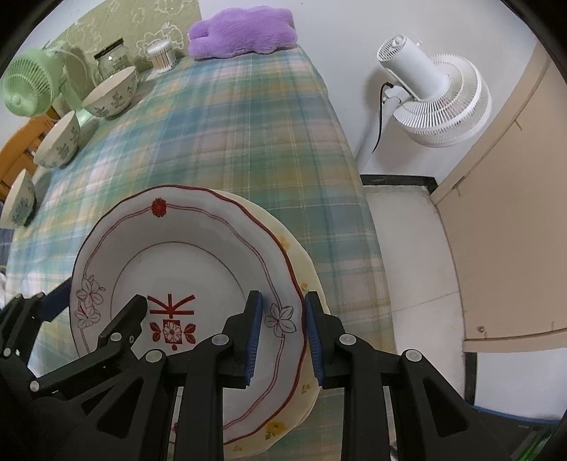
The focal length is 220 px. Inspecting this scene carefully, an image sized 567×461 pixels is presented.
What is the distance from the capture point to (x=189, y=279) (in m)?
0.137

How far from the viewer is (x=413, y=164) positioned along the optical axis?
88.0cm

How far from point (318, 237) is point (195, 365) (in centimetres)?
14.6

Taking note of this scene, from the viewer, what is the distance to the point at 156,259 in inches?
5.41

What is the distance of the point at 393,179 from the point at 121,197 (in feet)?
3.783

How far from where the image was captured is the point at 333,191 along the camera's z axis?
0.201 metres

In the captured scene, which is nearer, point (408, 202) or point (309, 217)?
point (309, 217)

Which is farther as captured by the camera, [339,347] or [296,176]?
[296,176]

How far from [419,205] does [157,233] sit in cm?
123.8

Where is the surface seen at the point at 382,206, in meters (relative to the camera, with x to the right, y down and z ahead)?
(0.511, -0.181, 1.014)

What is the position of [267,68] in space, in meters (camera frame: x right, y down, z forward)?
(-0.026, -0.307, 0.294)

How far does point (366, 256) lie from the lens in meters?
0.178

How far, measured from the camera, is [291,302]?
11.1 cm

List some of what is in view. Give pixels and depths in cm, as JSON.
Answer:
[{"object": "cream plate", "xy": [301, 270], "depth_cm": 11.6}]

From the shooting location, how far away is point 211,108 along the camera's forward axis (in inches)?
9.95

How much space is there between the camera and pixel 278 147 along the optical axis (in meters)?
0.221

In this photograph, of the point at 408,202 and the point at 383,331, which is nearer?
the point at 383,331

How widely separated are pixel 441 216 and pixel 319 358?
4.166 feet
